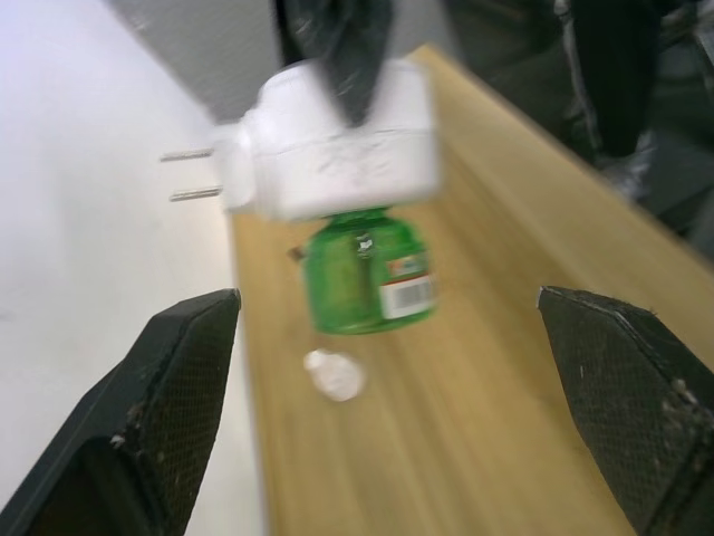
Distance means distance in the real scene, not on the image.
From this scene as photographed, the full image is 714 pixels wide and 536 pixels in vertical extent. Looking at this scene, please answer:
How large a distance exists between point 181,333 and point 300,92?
7.5cm

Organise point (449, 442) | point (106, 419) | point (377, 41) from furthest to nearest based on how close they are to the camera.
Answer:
1. point (449, 442)
2. point (377, 41)
3. point (106, 419)

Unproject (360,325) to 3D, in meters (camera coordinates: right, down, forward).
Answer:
(0.000, 0.017, 0.134)

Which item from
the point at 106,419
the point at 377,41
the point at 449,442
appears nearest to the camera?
the point at 106,419

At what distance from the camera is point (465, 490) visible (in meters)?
0.22

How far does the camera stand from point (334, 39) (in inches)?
4.21

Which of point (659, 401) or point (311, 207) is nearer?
point (659, 401)

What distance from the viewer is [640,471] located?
68 mm

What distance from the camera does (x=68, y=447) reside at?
0.190 ft

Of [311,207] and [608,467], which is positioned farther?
[311,207]

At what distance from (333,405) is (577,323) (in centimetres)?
19.8

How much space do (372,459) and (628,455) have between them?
0.617 feet

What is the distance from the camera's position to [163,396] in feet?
0.21

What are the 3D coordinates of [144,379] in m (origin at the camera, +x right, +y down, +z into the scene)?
(-0.031, 0.016, 0.064)

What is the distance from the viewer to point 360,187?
12.0cm

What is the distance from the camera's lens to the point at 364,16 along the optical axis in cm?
10.5

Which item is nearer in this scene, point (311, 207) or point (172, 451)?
point (172, 451)

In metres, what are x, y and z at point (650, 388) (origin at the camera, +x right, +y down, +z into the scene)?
(0.043, 0.018, 0.065)

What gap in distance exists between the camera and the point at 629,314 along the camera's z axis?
0.08m

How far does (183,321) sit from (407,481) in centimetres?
19.0

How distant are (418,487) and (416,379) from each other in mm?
56

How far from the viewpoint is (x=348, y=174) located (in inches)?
4.70
